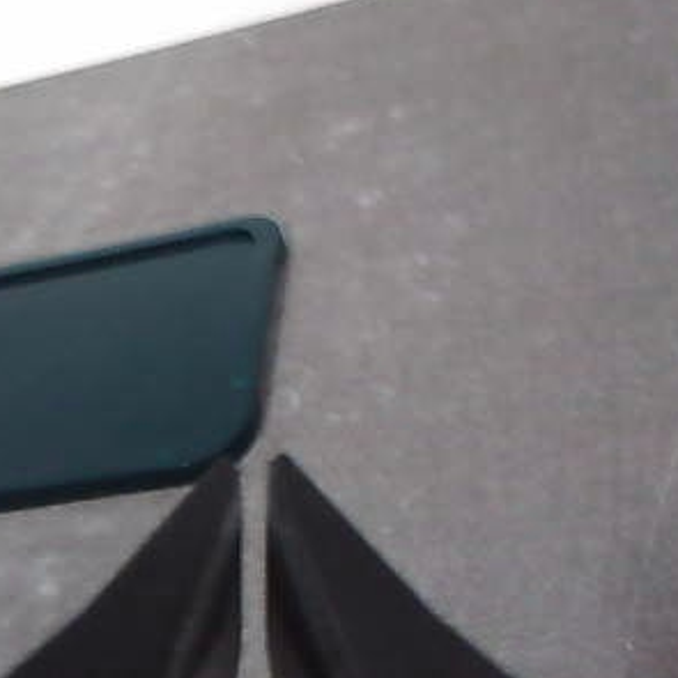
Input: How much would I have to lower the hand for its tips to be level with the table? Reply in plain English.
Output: The drop is 6.2 in.
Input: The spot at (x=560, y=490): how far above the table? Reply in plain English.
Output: It's 0.0 in up.
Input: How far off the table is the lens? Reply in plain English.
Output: It's 9.6 in up.
